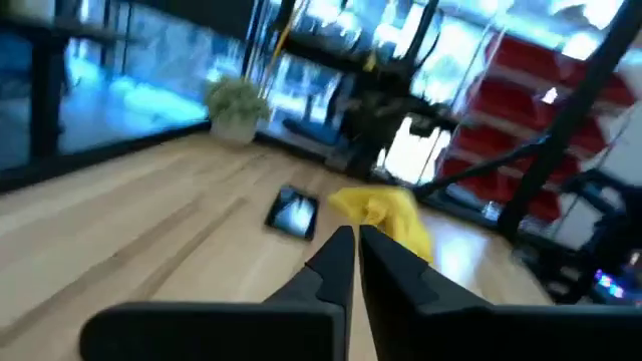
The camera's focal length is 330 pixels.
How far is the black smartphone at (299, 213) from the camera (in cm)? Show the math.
True span ~ 7.6 cm
Edge pixels: (273, 203), (315, 220)
Span in pixels = sqrt((315 - 273)**2 + (220 - 203)**2) = 45 px
Distance from the camera = focal length * true span / span in pixels = 330 * 7.6 / 45 = 55.7 cm
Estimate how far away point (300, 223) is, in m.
0.520
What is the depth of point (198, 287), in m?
0.340
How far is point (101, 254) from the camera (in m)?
0.337
